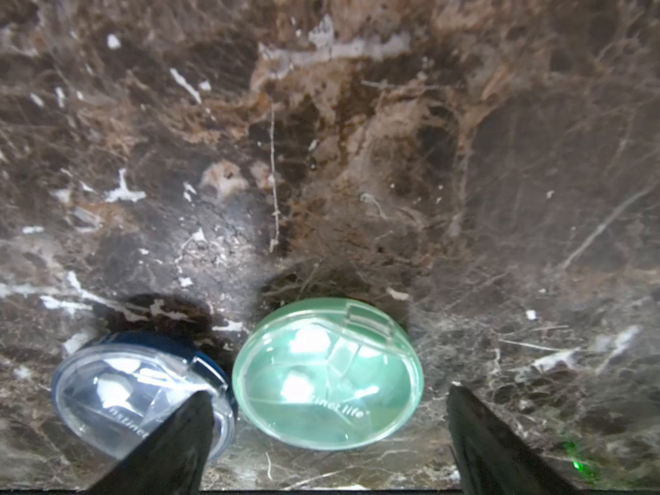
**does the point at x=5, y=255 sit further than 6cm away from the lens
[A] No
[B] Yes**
B

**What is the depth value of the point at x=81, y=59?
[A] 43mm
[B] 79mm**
B

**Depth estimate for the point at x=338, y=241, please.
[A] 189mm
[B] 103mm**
B

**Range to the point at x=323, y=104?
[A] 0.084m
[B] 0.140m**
A

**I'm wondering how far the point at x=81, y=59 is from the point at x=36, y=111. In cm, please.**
2.3cm

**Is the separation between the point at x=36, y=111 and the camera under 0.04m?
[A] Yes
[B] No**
B

